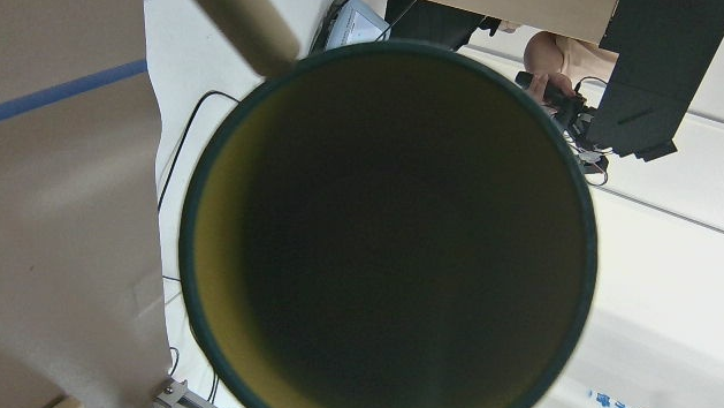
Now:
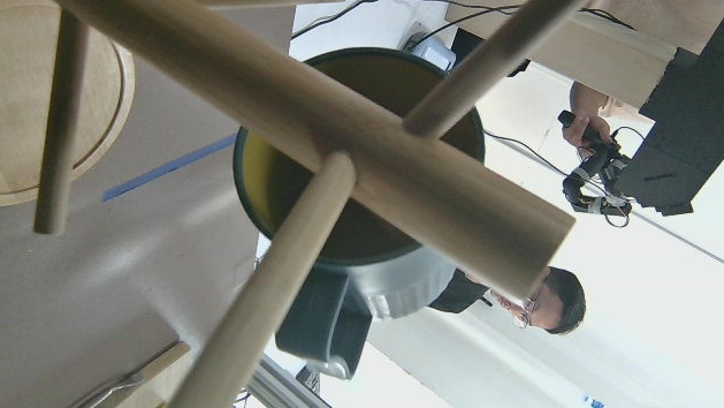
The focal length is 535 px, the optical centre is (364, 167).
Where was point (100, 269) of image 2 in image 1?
out of view
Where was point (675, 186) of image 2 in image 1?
[653, 123]
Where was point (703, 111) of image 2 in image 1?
[670, 30]
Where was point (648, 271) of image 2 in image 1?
[628, 247]
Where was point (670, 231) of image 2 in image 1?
[642, 201]
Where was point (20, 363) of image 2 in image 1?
out of view
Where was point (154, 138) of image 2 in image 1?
out of view
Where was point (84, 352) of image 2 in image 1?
out of view
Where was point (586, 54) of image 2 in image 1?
out of view
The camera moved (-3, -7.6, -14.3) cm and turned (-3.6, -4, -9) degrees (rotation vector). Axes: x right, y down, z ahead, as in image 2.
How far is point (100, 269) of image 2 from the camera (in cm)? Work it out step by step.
Match in image 1: out of view, so can't triangulate
Estimated depth ≈ 44.4 cm
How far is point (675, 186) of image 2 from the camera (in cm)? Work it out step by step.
Match in image 1: (653, 123)
Lens distortion: small
Without the rotation = (653, 123) rotated by (3.6, 4, 9) degrees = (711, 138)
Disparity in y = 138 - 186 = -48 px
Pixels from centre = 138 - 167 = -29 px
Depth = (focal length · move down - pixels from centre · move ahead) / disparity = (535 · (-7.6) - (-29) · (-14.3)) / (-48) = (-4066 - 414.7) / (-48) = -4480.7 / (-48) = 93.3 cm
